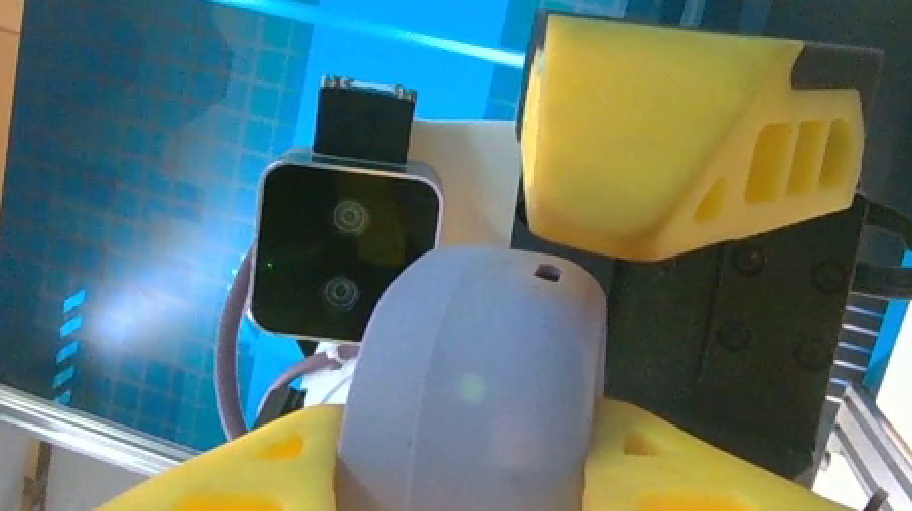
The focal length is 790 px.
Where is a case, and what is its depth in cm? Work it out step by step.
Position in the image: (472, 435)
Endpoints: (343, 424), (586, 454)
Span in the image = sqrt((586 - 343)^2 + (454 - 424)^2) = 245 px
Actual span: about 2.4 cm
Distance = focal length * actual span / span in the image = 790 * 2.4 / 245 = 7.7 cm
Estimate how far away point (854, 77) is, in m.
0.106
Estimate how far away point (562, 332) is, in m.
0.083
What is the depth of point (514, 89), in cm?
77.8
